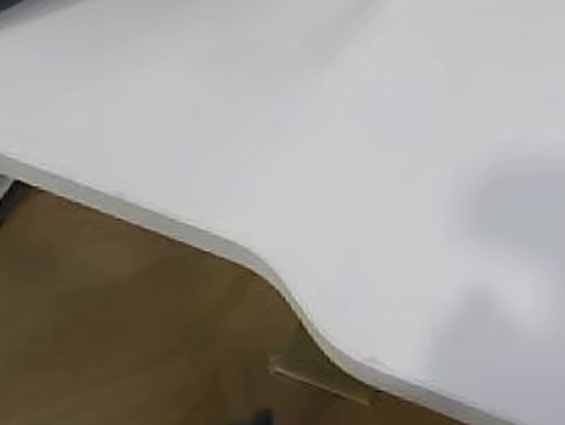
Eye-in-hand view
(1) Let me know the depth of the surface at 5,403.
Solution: around 123.5 cm
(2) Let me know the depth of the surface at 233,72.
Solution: around 40.1 cm
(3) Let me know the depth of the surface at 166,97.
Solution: around 39.8 cm
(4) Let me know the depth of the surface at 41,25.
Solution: around 42.5 cm
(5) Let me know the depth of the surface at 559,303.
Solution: around 32.8 cm
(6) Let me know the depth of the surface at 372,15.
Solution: around 40.8 cm
